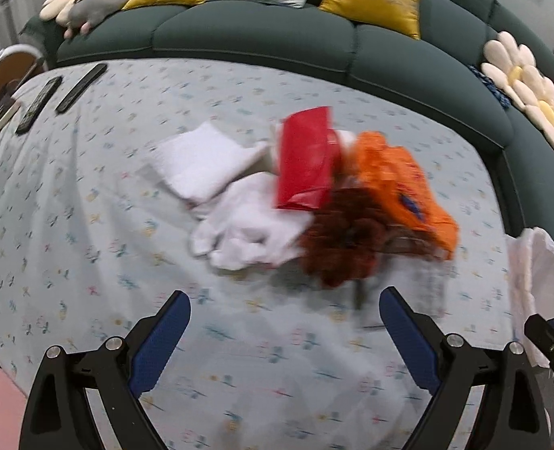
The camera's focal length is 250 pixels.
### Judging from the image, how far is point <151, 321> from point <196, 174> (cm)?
18.0 cm

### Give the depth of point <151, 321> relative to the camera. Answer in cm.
8.4 cm

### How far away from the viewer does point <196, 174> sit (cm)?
23.8 cm

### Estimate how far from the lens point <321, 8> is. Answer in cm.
71.5 cm

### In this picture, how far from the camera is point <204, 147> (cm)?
26.2 cm

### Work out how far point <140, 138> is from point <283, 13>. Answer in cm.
74.8 cm

